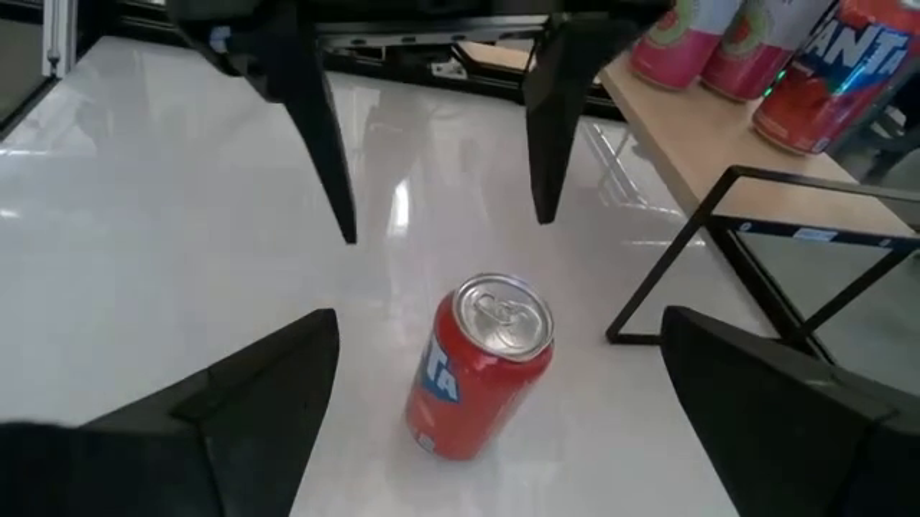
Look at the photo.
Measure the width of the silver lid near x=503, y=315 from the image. 0.050m
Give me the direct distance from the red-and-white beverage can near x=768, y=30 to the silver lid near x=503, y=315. Roughly 0.391m in a straight line.
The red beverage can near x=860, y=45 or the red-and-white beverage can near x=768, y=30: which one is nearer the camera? The red beverage can.
